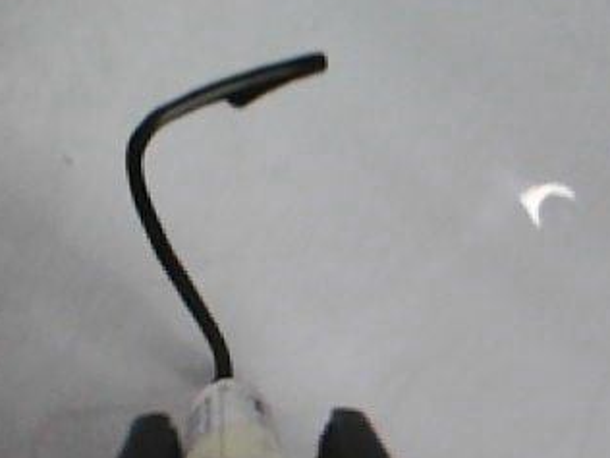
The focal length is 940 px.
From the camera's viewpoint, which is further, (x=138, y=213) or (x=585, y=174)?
(x=138, y=213)

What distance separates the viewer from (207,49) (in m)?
0.188

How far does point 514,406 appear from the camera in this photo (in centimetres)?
17.7

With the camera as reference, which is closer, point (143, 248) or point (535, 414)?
point (535, 414)

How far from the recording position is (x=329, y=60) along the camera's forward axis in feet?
0.594

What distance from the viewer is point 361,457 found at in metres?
0.101

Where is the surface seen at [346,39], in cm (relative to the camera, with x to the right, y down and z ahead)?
(0.8, -3.6, 18.0)

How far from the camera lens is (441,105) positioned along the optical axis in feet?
0.576

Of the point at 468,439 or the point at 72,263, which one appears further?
the point at 72,263

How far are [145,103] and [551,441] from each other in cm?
10.2

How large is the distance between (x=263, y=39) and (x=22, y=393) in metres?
0.095

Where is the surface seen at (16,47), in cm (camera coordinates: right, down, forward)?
(-6.2, -3.9, 20.1)

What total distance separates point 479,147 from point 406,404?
5.1 cm

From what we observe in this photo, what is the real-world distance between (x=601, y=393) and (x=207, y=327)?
0.076 metres

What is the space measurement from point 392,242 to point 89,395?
7.5 centimetres

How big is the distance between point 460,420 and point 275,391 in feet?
0.121

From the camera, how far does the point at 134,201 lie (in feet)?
0.643

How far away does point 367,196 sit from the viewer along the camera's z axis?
0.181 meters

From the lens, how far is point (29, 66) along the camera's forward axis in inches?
7.89

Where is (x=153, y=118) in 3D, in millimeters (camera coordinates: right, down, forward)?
(-31, -23, 193)

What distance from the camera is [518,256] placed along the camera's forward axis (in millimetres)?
174
